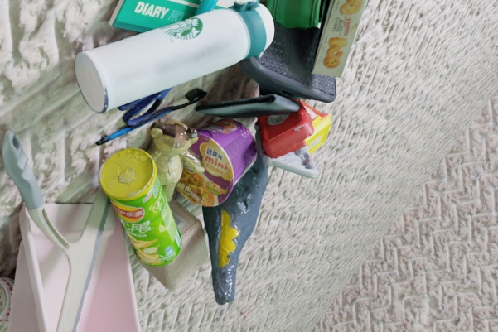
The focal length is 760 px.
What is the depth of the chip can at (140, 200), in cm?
100.5
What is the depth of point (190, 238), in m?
1.123
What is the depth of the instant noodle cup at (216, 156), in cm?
108.5
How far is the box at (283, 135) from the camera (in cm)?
113.3
